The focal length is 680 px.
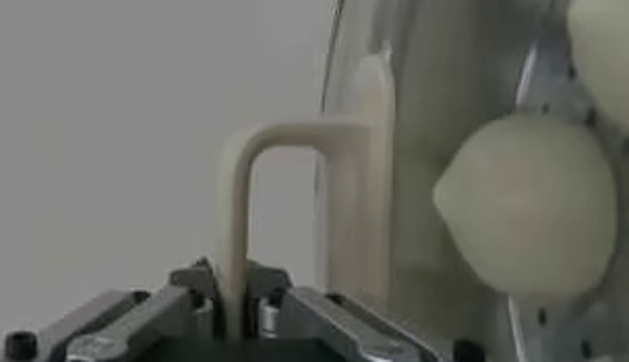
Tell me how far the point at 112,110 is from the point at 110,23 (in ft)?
0.194

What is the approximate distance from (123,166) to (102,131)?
2.8 cm

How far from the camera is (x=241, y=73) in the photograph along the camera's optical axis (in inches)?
18.32

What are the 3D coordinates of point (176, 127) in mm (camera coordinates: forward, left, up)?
(462, 96, 37)

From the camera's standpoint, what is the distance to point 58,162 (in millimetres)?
447

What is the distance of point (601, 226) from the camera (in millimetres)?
255

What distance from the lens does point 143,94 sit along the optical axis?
1.482ft

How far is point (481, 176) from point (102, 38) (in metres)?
0.279

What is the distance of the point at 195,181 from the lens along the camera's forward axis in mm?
472

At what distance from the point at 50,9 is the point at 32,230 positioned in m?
0.153

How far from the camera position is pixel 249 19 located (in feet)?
1.504

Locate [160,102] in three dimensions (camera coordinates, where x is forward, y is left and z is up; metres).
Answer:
(0.456, 0.106, 0.054)

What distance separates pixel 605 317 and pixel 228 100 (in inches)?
10.83

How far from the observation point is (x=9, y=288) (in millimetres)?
456

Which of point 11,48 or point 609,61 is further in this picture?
point 11,48

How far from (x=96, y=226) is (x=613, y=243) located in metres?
0.324

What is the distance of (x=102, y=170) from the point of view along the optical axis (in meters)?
0.455

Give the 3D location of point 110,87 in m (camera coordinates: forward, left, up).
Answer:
(0.445, 0.139, 0.063)

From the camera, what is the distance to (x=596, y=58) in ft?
0.793
